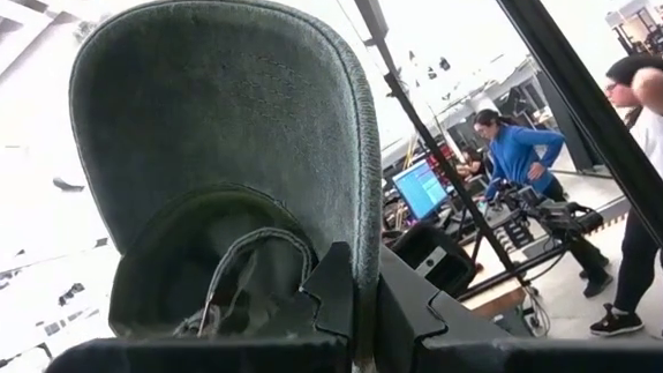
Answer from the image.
How far away from the viewer does point 111,29 sit?
About 137 millimeters.
How far is point 464,28 from me, looking through this camera?
That's 3572 millimeters.
Order point 258,215 and point 306,80 by distance to the camera: which is closest?
Point 306,80, it seems.
distance camera point 233,207
It's roughly 176 millimeters from the lens.
If I'm looking through this camera, how far away is point 646,14?
I'd say 3450 millimeters.
